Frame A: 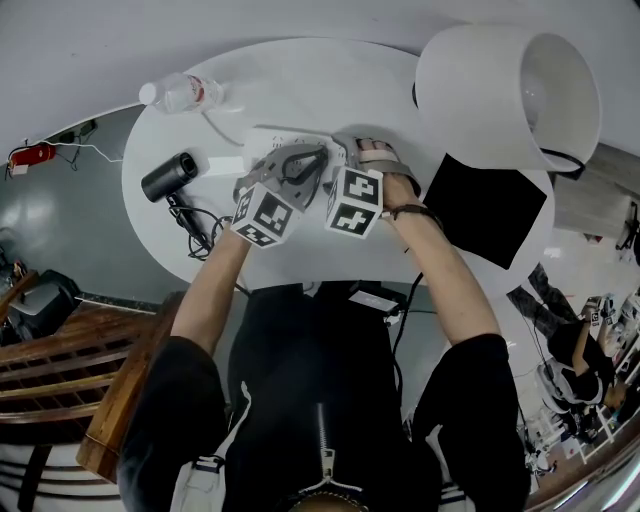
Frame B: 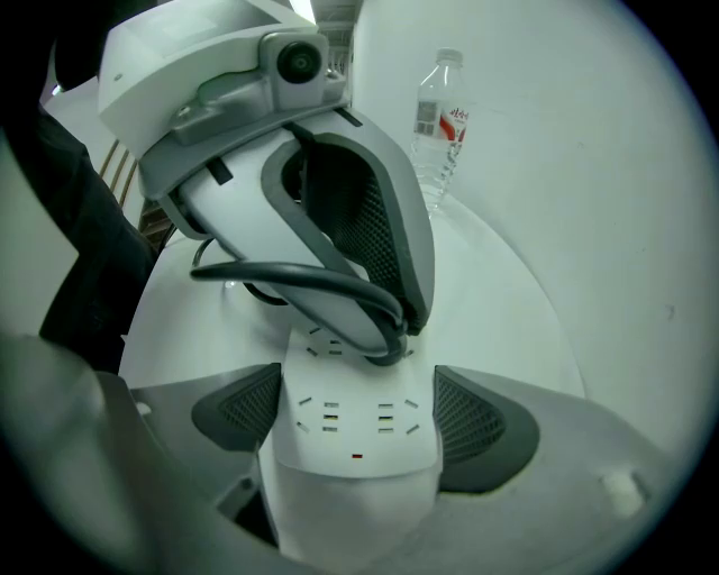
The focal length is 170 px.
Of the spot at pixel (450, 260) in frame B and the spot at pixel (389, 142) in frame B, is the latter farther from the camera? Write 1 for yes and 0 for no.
0
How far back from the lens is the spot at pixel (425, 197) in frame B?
222 millimetres.
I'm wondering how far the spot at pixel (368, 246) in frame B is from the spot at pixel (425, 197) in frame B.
186 millimetres.
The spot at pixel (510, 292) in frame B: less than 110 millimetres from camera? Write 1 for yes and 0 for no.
0
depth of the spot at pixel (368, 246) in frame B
97 millimetres.
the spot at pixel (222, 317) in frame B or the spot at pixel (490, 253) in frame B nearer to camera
The spot at pixel (222, 317) in frame B.
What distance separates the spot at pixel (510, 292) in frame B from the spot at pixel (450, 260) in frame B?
80 millimetres.
